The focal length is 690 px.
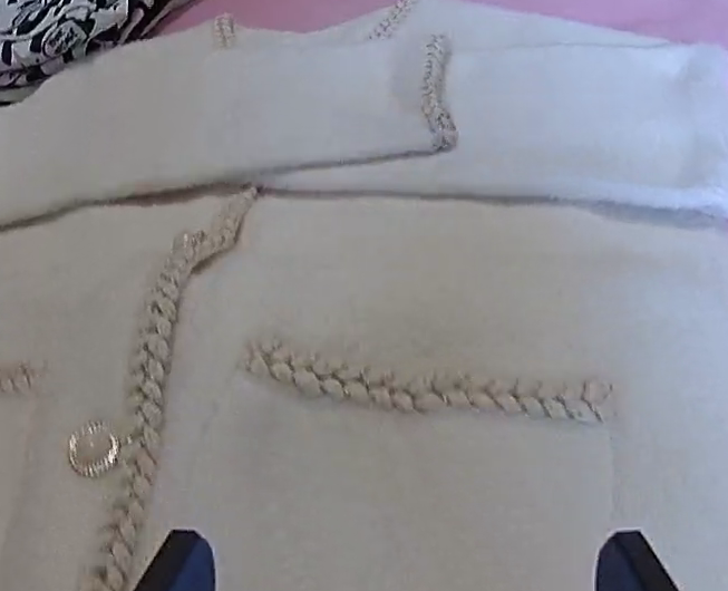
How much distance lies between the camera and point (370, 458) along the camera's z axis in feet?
0.758

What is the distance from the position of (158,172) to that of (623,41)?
33.2 cm

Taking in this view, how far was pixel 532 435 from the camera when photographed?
0.229 m

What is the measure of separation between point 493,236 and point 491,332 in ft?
0.212

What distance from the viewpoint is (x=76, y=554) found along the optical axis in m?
0.214

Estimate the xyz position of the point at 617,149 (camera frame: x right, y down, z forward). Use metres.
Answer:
(0.136, -0.082, 0.348)

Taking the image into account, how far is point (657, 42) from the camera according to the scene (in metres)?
0.438

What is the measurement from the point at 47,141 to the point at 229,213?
8.31 inches

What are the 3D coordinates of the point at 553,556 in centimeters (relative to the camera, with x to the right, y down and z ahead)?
(6.0, 8.2, 19.8)

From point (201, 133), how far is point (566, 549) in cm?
34.0

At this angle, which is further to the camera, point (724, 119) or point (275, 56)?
point (275, 56)

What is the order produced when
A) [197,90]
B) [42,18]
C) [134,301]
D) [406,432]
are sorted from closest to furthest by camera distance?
[406,432] < [134,301] < [197,90] < [42,18]

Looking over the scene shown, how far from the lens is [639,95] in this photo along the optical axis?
38.4 cm

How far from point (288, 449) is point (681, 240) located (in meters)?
0.202

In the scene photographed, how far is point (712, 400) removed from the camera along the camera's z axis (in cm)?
22.9

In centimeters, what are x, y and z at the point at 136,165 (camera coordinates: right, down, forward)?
(-14.4, -8.4, 41.2)

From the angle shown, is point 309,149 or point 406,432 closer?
point 406,432

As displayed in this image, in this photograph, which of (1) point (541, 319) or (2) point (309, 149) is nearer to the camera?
(1) point (541, 319)

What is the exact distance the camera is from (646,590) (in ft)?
0.280

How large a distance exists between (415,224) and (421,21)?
25.6cm

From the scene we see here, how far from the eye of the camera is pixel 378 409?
24.4cm

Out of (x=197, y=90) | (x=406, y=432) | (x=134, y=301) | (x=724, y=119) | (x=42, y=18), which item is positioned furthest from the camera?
(x=42, y=18)

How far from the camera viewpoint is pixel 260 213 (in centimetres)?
36.3
